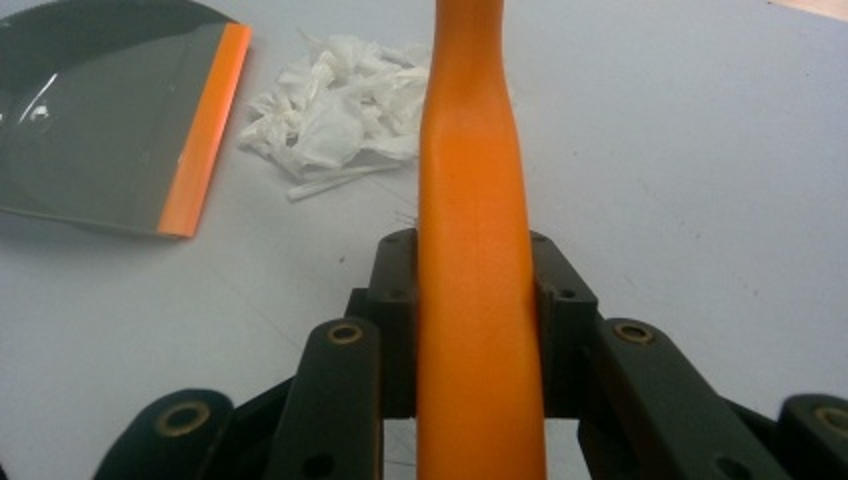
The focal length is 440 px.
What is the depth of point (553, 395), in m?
0.08
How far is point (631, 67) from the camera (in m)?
0.28
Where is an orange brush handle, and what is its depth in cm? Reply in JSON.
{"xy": [481, 415], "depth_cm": 7.3}
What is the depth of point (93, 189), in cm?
24.9
